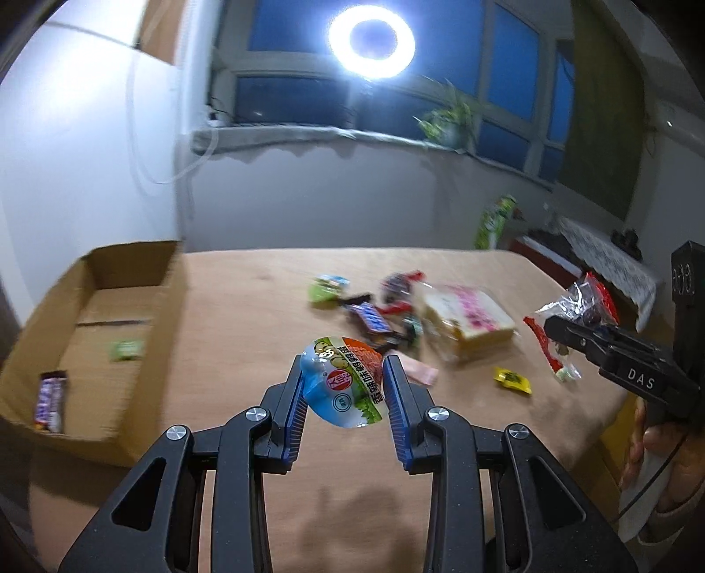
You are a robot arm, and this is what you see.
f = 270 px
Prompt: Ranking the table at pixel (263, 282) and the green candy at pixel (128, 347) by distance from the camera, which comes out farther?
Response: the table

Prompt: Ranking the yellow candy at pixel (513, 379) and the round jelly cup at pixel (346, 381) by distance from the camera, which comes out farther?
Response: the yellow candy

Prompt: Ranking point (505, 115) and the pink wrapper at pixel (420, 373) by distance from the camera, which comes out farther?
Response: point (505, 115)

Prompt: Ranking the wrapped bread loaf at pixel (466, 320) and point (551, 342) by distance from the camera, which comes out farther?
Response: the wrapped bread loaf at pixel (466, 320)

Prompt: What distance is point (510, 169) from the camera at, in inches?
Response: 35.6in

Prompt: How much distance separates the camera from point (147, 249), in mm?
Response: 268mm

